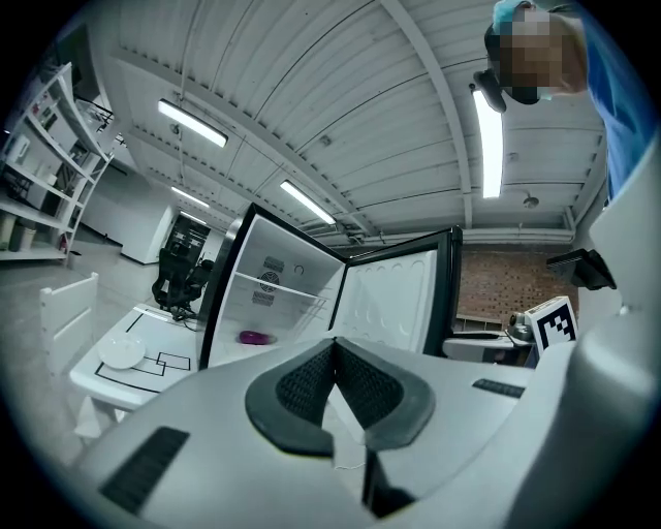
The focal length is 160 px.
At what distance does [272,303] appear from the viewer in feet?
2.035

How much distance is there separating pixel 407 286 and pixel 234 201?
4669mm

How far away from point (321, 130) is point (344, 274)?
192.7 cm

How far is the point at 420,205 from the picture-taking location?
2.331 m

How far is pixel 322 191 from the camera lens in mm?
2487

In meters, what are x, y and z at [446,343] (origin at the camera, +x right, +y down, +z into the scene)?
(0.163, 0.115, 0.180)

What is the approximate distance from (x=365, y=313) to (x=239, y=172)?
3.544 metres

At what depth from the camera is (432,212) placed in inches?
94.10

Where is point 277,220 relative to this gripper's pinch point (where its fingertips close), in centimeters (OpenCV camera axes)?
(-16.2, -17.3, 30.4)

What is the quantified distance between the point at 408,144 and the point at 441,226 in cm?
186.4

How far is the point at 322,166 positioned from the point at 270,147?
2.672 ft

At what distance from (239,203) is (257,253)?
4.172 metres

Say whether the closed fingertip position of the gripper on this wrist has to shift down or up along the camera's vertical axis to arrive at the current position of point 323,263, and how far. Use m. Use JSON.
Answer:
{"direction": "up", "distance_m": 0.051}

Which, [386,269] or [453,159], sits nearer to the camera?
[386,269]

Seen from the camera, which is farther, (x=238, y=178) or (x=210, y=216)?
(x=210, y=216)

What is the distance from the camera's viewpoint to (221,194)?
3.414m

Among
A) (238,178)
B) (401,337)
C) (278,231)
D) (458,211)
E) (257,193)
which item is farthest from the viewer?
(257,193)

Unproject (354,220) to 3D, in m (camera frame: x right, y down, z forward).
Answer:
(0.445, -0.862, 3.066)

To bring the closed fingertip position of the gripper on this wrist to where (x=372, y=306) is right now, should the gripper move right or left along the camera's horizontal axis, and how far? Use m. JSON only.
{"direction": "right", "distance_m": 0.116}

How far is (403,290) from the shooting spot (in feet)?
1.370

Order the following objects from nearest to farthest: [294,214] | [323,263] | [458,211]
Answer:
[323,263] < [458,211] < [294,214]

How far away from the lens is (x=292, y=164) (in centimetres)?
200.7

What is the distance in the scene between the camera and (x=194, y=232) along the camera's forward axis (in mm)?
3798

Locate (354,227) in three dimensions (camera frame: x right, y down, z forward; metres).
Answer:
(0.517, -0.832, 3.579)

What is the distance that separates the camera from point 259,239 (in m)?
0.528

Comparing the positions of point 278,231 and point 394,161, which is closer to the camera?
point 278,231

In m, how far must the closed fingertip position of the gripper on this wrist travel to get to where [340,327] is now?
0.441
